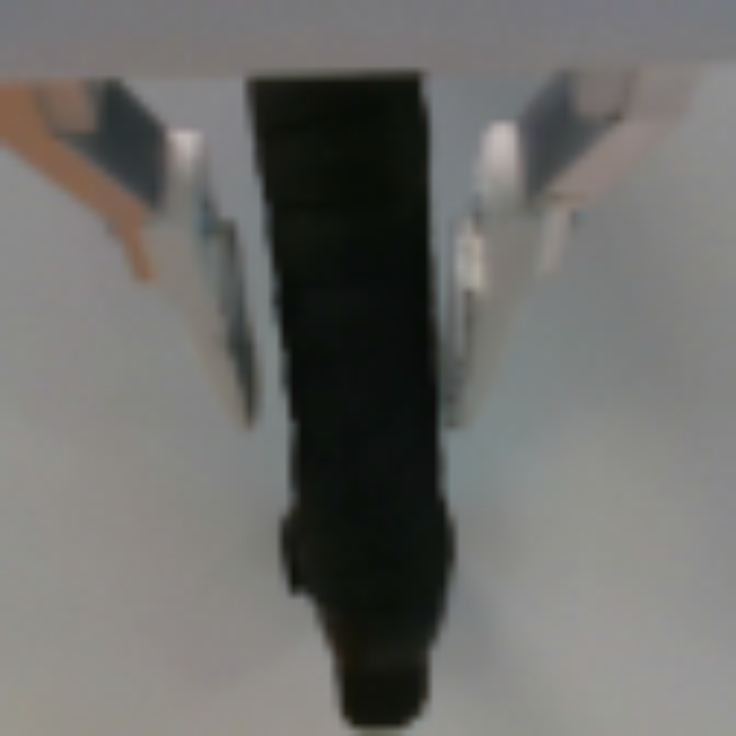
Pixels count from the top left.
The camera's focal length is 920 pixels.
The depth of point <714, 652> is 34.3 centimetres.
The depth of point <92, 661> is 32.8 centimetres.
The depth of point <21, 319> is 31.9 centimetres.
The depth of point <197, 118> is 31.4 centimetres.
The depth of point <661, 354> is 33.4 centimetres.
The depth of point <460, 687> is 33.9 centimetres.
